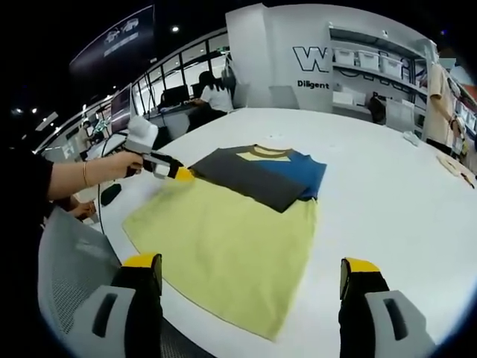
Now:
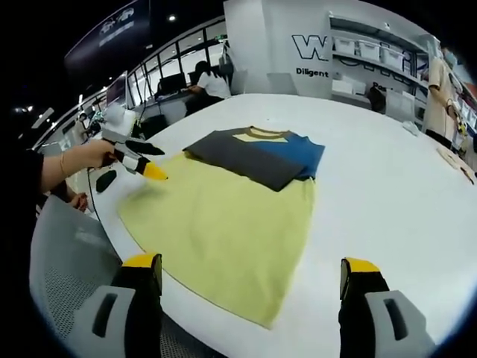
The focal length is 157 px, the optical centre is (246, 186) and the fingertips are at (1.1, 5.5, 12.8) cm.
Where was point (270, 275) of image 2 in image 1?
[274, 291]
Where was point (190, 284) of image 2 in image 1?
[197, 299]
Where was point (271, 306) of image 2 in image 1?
[275, 320]
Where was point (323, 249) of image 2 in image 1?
[325, 265]
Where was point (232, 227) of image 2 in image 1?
[238, 246]
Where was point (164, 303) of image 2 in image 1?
[166, 310]
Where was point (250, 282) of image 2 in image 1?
[254, 298]
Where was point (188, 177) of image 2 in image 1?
[193, 195]
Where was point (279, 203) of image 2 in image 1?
[282, 224]
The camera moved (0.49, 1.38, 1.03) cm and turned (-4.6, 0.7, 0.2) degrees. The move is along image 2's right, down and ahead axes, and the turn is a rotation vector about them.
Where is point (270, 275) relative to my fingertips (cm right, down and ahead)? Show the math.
Same point in image 1: (274, 291)
Lens distortion: too large to triangulate
Depth by eye ≈ 16.2 cm
Right of the camera ≈ 2.8 cm
Down from the camera ≈ 10.4 cm
From the fingertips = (right, down, depth) − fingertips = (2.8, 10.4, 16.2) − (1.1, 5.5, 12.8) = (1.7, 4.9, 3.4) cm
Would the fingertips close on that exact spot? no
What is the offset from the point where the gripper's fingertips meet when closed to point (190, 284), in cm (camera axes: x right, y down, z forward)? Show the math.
Same point in image 1: (197, 299)
Lens distortion: too large to triangulate
Depth by eye ≈ 16.0 cm
Right of the camera ≈ -7.1 cm
Down from the camera ≈ 12.3 cm
From the fingertips = (right, down, depth) − fingertips = (-7.1, 12.3, 16.0) − (1.1, 5.5, 12.8) = (-8.2, 6.8, 3.2) cm
Would the fingertips close on that exact spot? no
